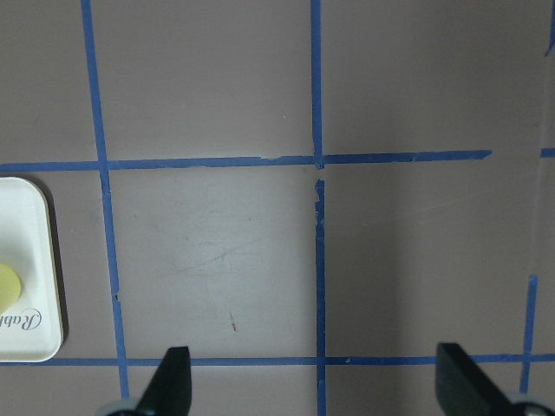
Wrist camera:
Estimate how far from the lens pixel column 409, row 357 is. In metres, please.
About 0.479 m.
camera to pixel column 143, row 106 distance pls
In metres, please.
About 0.438 m.
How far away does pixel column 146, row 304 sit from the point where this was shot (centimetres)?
About 47.9 cm.
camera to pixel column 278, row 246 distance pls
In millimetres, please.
About 461 mm.
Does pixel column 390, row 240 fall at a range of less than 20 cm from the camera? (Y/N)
N.
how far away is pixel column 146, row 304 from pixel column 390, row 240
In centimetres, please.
About 29.5 cm.
